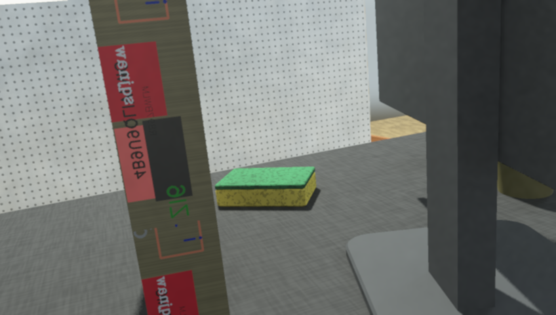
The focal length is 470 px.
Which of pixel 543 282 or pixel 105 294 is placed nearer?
pixel 543 282

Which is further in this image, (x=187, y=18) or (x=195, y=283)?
(x=195, y=283)

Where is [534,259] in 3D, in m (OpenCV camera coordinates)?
(0.201, 0.080, 0.365)

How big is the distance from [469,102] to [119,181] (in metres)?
0.843

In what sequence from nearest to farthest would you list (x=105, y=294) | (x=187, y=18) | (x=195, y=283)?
(x=187, y=18), (x=195, y=283), (x=105, y=294)

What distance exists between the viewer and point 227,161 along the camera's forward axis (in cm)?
106.1

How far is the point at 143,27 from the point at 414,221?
0.331 metres

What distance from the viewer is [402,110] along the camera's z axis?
47.6 centimetres

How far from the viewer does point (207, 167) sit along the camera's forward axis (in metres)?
0.315

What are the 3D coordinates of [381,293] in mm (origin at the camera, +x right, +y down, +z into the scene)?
(76, 99, 340)

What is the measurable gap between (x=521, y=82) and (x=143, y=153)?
0.752 ft

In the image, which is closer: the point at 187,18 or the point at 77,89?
the point at 187,18

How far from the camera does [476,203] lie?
292 millimetres

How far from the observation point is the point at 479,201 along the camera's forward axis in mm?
291

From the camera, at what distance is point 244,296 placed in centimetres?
37.2

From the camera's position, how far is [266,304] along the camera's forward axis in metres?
0.358

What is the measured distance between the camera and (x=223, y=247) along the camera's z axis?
1.527ft

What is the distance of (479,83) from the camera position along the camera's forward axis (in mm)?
273

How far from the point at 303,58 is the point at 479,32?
828mm

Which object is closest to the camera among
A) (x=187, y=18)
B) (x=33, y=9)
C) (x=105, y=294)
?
(x=187, y=18)

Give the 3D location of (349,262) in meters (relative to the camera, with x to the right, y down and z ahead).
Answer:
(0.062, 0.090, 0.402)

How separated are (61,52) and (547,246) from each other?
865 millimetres
